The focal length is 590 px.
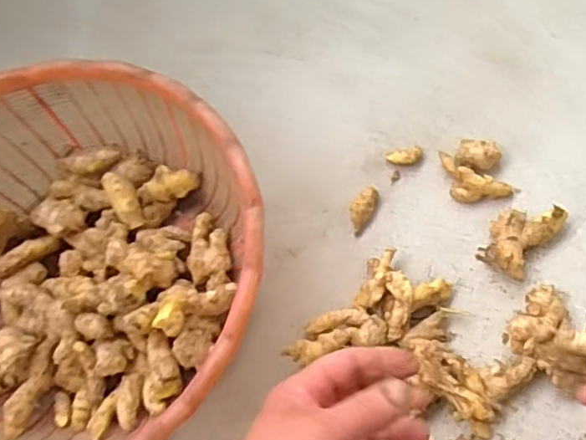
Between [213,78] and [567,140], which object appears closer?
[567,140]

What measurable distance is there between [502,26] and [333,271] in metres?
0.328

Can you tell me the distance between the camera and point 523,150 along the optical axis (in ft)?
1.887

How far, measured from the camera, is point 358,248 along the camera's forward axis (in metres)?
0.583

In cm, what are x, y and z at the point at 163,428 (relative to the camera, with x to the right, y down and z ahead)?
(-9.1, 15.3, 44.9)

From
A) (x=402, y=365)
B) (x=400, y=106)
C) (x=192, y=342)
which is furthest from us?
(x=400, y=106)

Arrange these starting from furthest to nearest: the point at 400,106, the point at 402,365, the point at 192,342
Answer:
the point at 400,106
the point at 192,342
the point at 402,365

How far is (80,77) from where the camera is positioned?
0.578 meters

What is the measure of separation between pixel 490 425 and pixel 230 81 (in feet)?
1.453

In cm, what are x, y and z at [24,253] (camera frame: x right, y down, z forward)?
(-25.2, 3.3, 61.7)

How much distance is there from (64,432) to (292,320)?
224mm

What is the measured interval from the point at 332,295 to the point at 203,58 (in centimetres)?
30.5

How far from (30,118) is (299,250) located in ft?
0.961

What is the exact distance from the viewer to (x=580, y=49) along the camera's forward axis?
1.959 ft

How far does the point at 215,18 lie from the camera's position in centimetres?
71.2

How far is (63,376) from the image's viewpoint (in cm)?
57.5

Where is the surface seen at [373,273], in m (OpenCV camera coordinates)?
(0.078, 0.051, 0.552)

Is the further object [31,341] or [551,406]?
[31,341]

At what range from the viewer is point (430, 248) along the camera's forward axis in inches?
22.31

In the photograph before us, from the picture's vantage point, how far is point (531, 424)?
0.493 metres

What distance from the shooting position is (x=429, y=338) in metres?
0.523

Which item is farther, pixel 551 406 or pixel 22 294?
pixel 22 294

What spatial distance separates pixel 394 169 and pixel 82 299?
31.7 cm
